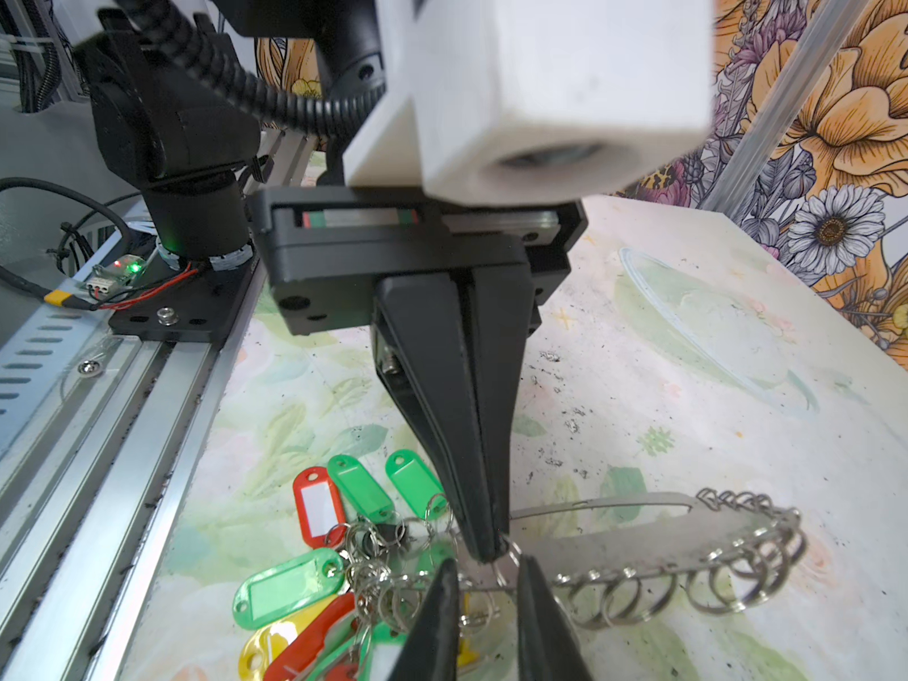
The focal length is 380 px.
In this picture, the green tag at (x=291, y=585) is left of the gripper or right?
left
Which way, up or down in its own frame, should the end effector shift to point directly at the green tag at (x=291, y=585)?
down
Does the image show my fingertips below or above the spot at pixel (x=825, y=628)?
above
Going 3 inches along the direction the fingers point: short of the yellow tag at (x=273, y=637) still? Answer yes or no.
no
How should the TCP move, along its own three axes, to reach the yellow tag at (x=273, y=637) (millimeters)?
left 92 millimeters / down 88 millimeters / forward 37 millimeters
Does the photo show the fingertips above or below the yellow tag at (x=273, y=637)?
above
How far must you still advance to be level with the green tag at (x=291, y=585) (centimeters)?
5.2 centimeters
